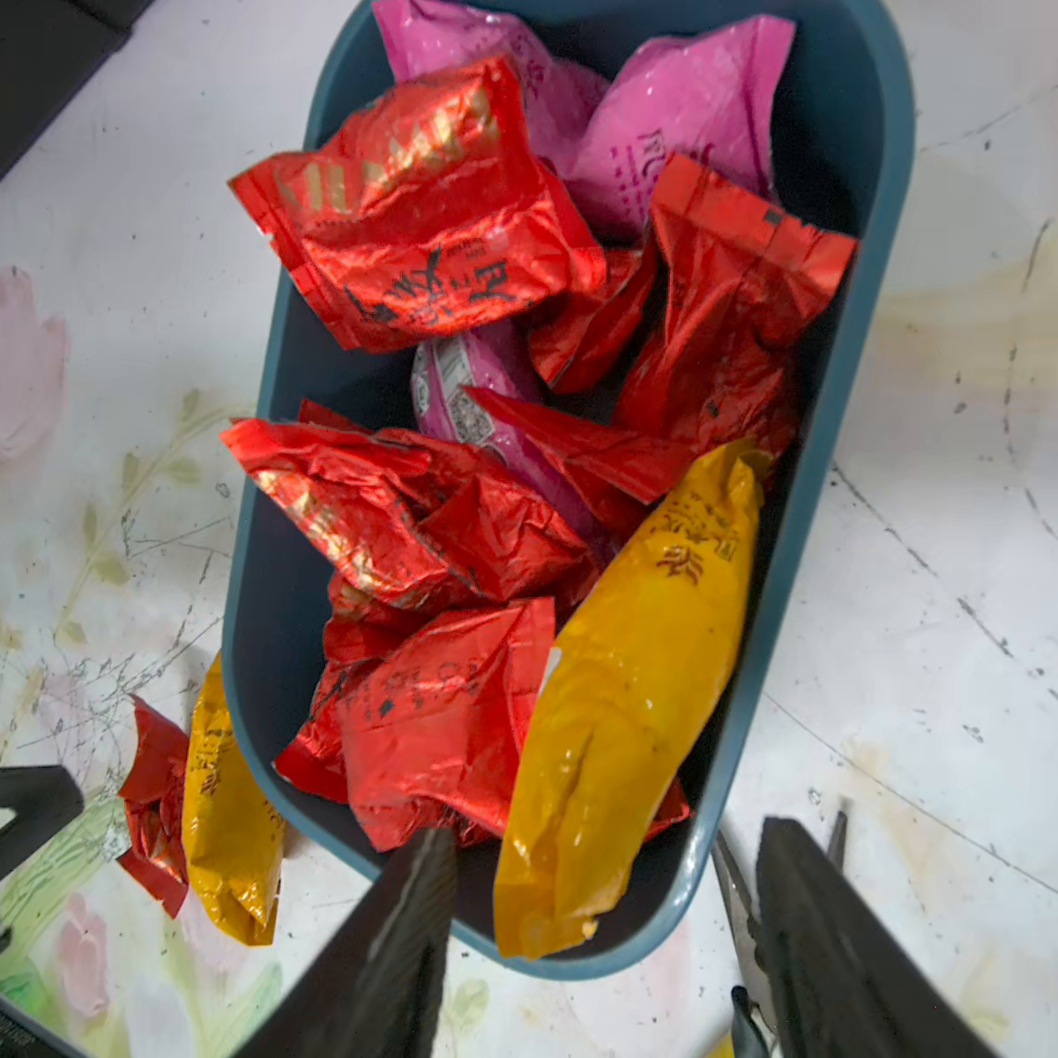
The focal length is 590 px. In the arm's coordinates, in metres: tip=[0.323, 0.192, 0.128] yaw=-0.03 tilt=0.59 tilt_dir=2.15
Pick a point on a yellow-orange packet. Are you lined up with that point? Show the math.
Yellow-orange packet: at (622, 697)
Where the gripper would land: (632, 816)
Error right in the picture ≈ -0.004 m
Error up in the picture ≈ 0.019 m
Picture right, in the arm's axes = (cos(yaw), sin(yaw)) = (cos(-0.03), sin(-0.03)) = (1.000, -0.030)
Picture up, in the arm's axes = (-sin(yaw), cos(yaw)) = (0.030, 1.000)
Move = error right · picture right + error up · picture up = -0.004 · (1.000, -0.030) + 0.019 · (0.030, 1.000) = (-0.003, 0.019) m
New position = tip + move = (0.323, 0.192) + (-0.003, 0.019) = (0.320, 0.211) m
Distance to move = √((-0.003)² + 0.019²) = 0.019 m
Lined up (within 0.02 m)? 0.019 < 0.02, so yes
